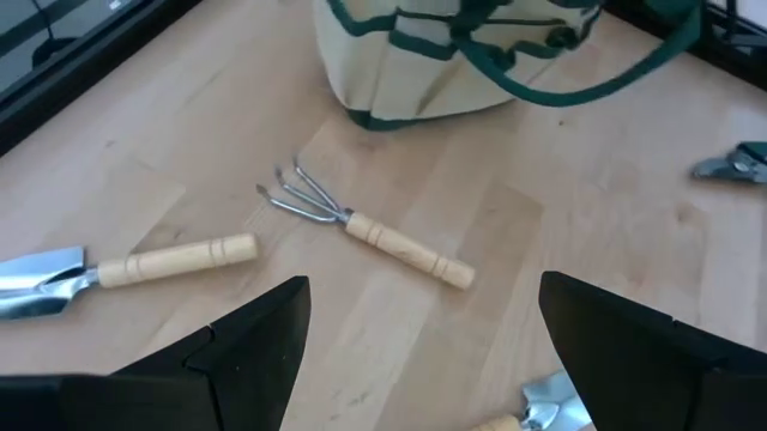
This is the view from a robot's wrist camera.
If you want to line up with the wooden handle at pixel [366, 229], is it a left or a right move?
Left.
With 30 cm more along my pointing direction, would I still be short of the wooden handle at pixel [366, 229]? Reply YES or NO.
NO.
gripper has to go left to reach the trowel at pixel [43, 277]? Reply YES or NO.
YES.
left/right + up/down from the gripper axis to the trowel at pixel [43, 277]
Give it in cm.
21.1 cm to the left / 5.3 cm down.
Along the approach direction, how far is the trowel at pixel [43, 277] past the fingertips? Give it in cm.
10.2 cm.
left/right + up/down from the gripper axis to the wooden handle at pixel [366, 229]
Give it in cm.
2.5 cm to the left / 4.2 cm down.
